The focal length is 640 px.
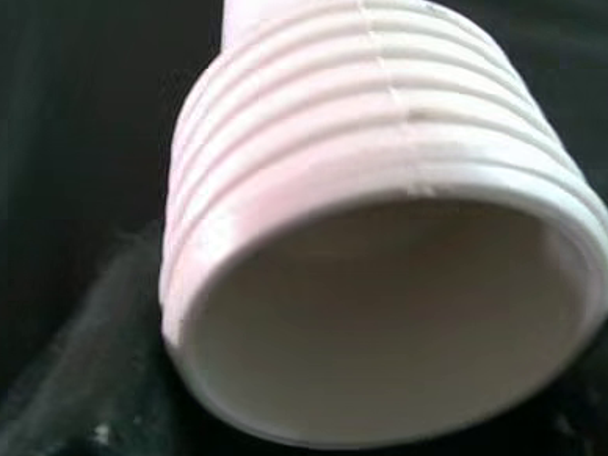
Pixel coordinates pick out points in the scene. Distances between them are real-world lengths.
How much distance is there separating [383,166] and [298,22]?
23 millimetres

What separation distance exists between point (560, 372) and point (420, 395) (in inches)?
0.61

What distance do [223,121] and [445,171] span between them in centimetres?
2.4

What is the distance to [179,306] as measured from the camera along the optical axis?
6.2cm

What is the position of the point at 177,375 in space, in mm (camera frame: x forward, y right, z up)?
(68, -13, -15)

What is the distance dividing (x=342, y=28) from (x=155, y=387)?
4.1 cm

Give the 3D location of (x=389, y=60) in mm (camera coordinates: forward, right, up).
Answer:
(62, 8, 17)

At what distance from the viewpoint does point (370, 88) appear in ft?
0.20

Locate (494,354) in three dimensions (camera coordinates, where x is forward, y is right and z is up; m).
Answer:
(0.072, 0.021, -0.014)

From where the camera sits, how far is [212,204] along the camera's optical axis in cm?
6.1

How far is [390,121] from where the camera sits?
0.186ft

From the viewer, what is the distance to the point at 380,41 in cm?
6.4

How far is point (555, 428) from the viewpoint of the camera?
73mm

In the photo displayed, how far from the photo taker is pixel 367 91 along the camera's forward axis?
0.06m

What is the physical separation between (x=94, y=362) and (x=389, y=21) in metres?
0.05

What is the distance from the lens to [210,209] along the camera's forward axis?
0.199ft

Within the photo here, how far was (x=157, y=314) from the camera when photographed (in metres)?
0.07
